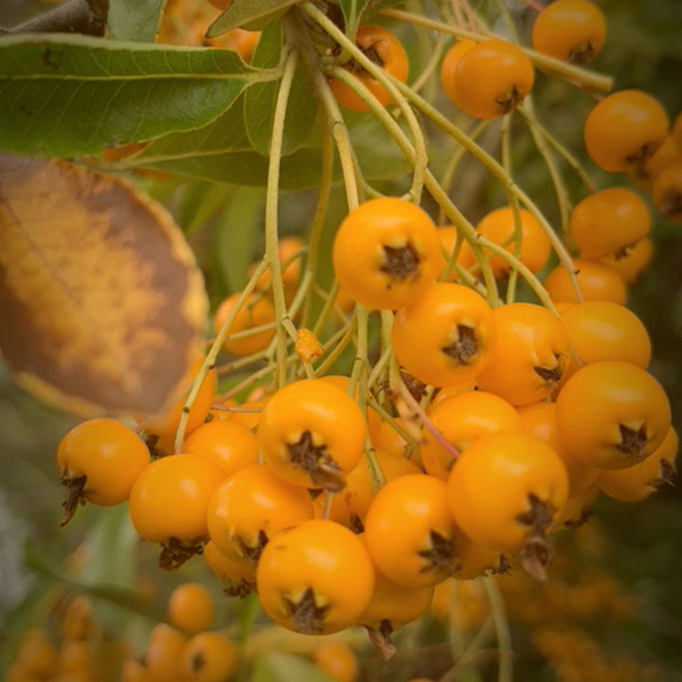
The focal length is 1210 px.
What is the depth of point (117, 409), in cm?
6.7
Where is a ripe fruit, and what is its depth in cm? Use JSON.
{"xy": [510, 494], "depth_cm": 7.4}
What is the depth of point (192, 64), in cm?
8.7
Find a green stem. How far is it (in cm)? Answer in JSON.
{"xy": [274, 217], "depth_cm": 8.4}
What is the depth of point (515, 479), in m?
0.07
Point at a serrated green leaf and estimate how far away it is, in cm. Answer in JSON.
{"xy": [292, 164], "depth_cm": 10.4}
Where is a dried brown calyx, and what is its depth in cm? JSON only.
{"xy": [536, 538], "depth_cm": 7.5}
